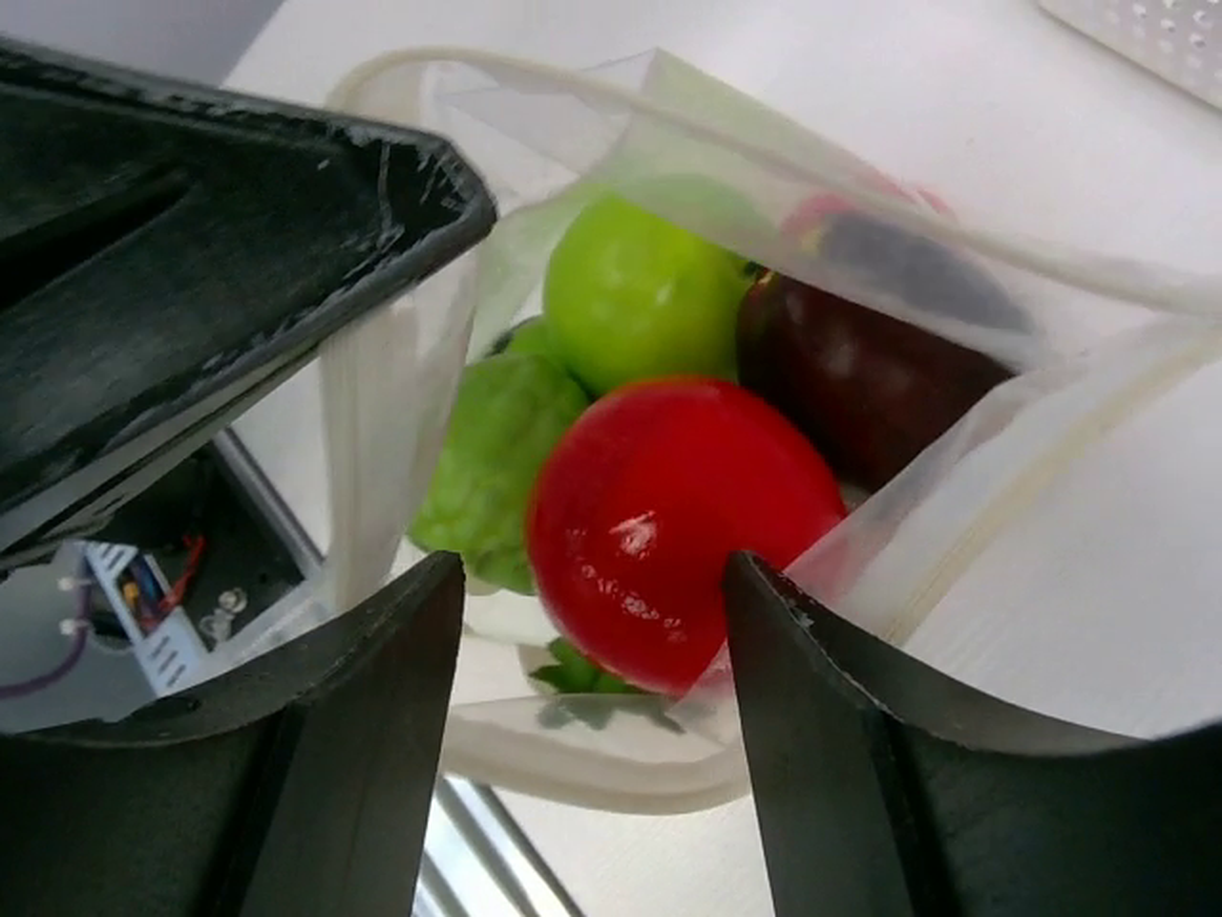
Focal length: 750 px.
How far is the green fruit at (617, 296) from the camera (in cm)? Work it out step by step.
Physical size ≈ 6.0 cm
Edges: (545, 284), (734, 316)
Size in pixels = √((734 − 545)² + (316 − 284)²) = 192 px
Distance = focal length × physical size / size in pixels = 750 × 6.0 / 192 = 23.4 cm
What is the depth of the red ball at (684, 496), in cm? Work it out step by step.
Physical size ≈ 7.7 cm
Edges: (564, 631), (766, 405)
Size in pixels = √((766 − 564)² + (631 − 405)²) = 303 px
Distance = focal length × physical size / size in pixels = 750 × 7.7 / 303 = 19.1 cm
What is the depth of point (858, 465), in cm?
21.1
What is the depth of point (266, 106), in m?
0.090
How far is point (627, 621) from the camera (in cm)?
17.6
